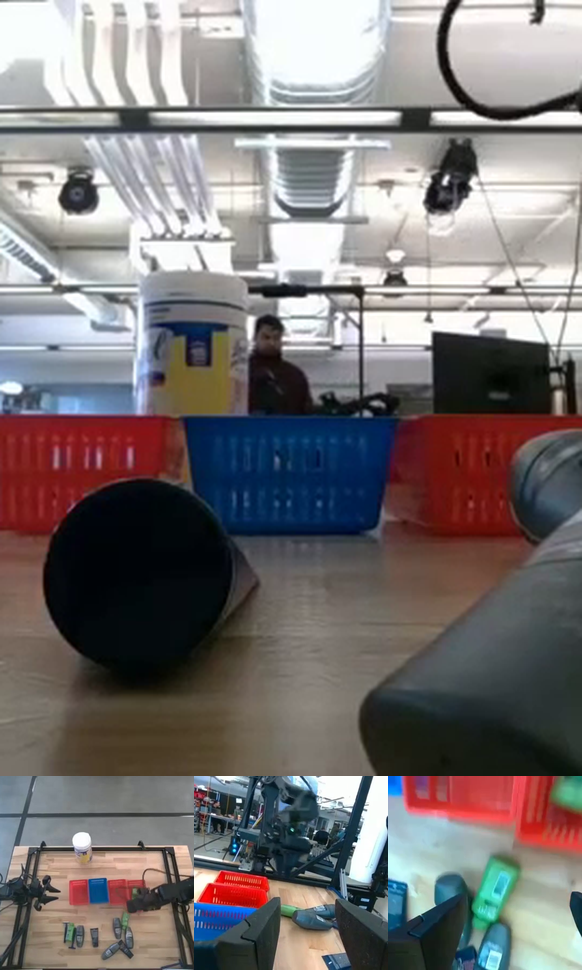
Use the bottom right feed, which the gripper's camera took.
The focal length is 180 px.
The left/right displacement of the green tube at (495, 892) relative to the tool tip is 2.3 cm left.
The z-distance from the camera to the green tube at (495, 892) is 20.3 cm.
